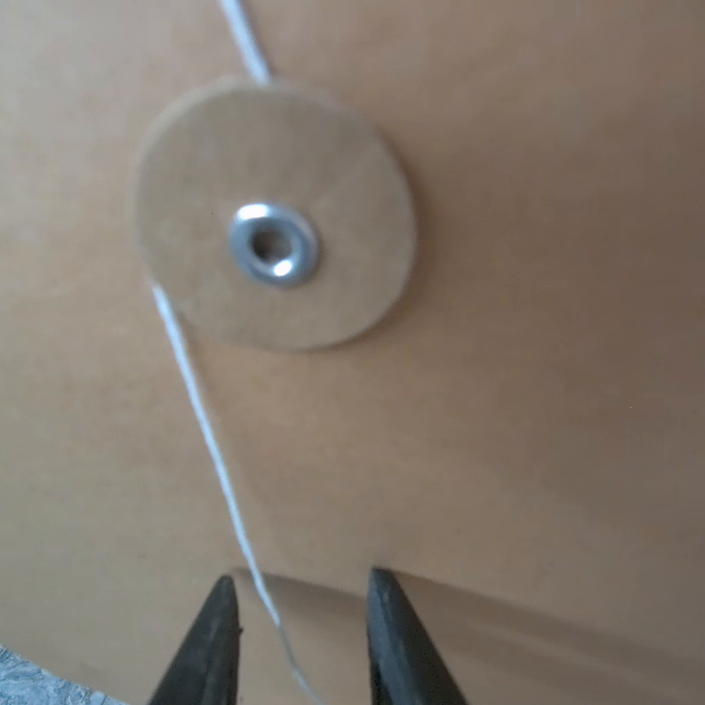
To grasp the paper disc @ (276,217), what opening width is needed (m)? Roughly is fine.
~0.03 meters.

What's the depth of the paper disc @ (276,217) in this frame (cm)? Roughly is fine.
~5 centimeters.

